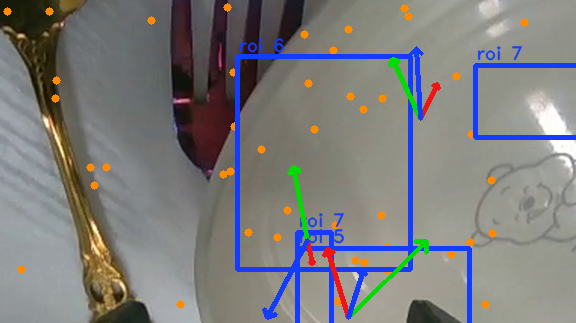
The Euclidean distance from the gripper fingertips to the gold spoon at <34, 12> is 3.3 in.
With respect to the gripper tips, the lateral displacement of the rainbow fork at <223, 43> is 0.4 in left.
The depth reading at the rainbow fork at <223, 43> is 4.9 in.
